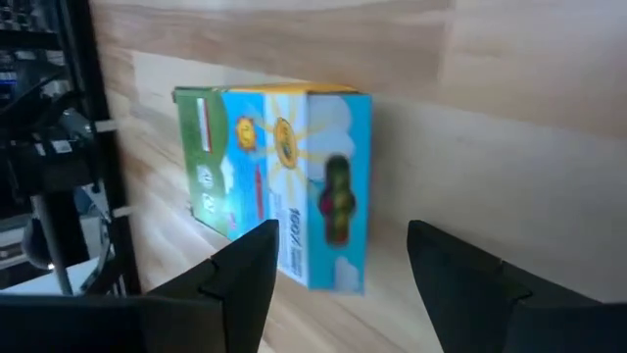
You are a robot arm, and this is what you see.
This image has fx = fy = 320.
whether the spot at [261, 176] is farther from the viewer than the spot at [17, 132]
True or false? False
how far away is the spot at [182, 19] from the spot at [564, 172]
Tell me briefly. roughly 20.9 centimetres
Which of the spot at [544, 331] and the spot at [182, 19] is at the front, depth-wise? Tell me briefly. The spot at [544, 331], by the look of it.
At what distance from the camera does the spot at [529, 195] appear? Tell me briefly. The camera is 8.7 centimetres from the spot at [529, 195].
If I'm looking through this camera, how far away is the spot at [610, 61]? Tell me briefly. Maybe 6.9 centimetres.
how about the spot at [564, 172], is it farther than 20 centimetres from the camera
True or false? False
